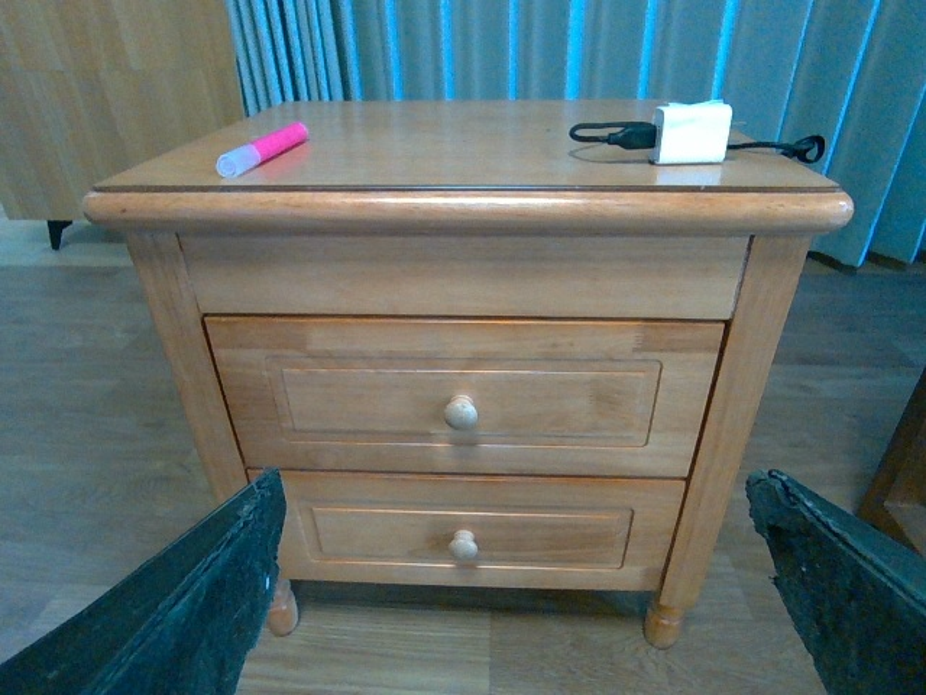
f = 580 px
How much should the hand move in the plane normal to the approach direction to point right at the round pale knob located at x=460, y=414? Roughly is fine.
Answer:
The alignment correction needed for the round pale knob located at x=460, y=414 in the gripper's frame is 1 centimetre left and 18 centimetres down.
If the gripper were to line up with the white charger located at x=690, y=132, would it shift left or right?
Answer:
Right.
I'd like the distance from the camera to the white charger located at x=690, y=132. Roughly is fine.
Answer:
Estimated at 39 centimetres.
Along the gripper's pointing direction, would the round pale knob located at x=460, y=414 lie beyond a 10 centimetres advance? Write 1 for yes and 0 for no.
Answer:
1
